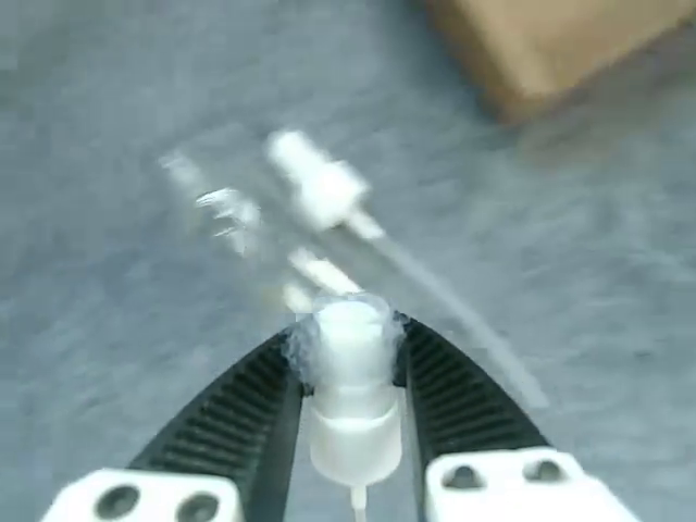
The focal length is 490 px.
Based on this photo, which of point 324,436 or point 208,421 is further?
point 324,436

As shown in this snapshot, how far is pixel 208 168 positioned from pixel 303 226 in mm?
50

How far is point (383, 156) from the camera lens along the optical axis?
0.678 feet

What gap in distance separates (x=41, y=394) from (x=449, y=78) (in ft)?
0.775

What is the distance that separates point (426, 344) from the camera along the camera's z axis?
0.118 metres

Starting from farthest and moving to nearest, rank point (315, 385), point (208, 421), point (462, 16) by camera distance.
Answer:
point (462, 16) → point (315, 385) → point (208, 421)

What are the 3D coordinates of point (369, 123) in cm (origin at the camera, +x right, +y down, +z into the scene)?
(0.9, -5.8, 20.7)

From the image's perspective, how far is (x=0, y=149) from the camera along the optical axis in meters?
0.232

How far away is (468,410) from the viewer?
94 millimetres

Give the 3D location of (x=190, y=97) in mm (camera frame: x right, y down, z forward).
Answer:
(-69, -72, 217)

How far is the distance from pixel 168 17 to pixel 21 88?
79 millimetres

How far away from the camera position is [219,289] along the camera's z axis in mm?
220

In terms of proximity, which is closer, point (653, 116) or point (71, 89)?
point (653, 116)

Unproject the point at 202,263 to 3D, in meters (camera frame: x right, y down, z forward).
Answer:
(-0.065, 0.001, 0.221)

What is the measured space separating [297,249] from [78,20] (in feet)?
0.475

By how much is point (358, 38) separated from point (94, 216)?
14.3cm

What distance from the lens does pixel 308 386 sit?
120 millimetres

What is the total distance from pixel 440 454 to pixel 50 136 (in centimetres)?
22.9

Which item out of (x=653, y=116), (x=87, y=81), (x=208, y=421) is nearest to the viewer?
(x=208, y=421)

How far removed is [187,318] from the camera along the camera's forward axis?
223mm

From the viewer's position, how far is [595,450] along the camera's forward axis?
0.661ft

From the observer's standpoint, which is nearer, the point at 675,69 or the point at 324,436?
the point at 324,436

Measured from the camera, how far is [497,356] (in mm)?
205
